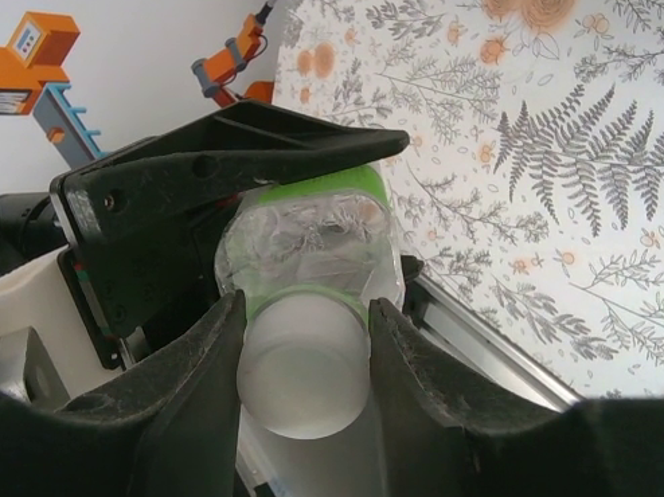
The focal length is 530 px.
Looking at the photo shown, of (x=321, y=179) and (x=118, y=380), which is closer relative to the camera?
(x=118, y=380)

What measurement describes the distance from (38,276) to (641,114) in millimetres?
351

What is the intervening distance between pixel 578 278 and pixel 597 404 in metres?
0.386

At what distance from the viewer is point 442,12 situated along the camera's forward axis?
455mm

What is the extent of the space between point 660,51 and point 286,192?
278 mm

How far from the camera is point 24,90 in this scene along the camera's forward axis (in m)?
0.593

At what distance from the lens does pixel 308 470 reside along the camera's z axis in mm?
757

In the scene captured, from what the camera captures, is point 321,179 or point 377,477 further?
point 377,477

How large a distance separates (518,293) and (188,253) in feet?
1.000

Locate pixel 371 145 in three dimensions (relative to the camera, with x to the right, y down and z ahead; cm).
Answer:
(1.5, -3.8, 19.7)

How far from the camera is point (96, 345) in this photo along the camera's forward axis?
18.9 centimetres

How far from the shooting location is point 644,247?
0.347 metres

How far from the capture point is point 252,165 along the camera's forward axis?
0.608 ft

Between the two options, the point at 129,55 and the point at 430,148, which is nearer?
the point at 430,148

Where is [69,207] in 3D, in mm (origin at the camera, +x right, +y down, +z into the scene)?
(-83, -13, 163)

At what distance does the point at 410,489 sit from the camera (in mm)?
84

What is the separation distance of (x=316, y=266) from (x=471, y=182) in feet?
1.063

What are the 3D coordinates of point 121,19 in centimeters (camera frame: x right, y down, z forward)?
(-25.2, -27.5, 61.5)

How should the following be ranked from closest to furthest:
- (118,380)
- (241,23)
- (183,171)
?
(118,380), (183,171), (241,23)

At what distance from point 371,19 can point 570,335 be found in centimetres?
35.2

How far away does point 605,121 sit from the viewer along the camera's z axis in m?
0.357

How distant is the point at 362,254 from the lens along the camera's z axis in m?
0.170

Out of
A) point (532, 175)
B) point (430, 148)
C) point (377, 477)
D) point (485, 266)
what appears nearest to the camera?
point (532, 175)
